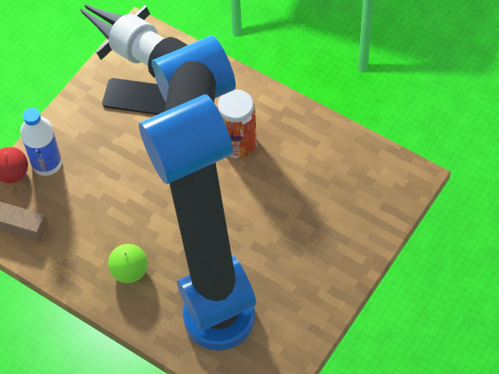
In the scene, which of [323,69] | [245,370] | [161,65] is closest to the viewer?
[161,65]

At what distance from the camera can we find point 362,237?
7.590 ft

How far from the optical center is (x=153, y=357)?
2207mm

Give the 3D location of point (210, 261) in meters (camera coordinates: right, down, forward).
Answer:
(-0.062, 0.118, 2.005)

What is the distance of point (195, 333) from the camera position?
2.19 metres

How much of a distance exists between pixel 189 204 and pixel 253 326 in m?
0.42

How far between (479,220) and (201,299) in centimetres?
140.8

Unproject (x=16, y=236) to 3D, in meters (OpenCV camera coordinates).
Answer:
(-0.430, 0.091, 2.335)

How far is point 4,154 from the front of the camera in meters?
2.35

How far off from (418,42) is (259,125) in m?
1.30

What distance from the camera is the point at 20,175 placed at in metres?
2.36

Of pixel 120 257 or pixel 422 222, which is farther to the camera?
pixel 422 222

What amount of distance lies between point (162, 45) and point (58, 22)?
173.4cm

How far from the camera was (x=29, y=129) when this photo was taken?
2.29 m

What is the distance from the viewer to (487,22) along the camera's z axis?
3647mm

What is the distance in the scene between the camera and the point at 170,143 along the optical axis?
1.76 meters

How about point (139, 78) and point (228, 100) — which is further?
point (139, 78)
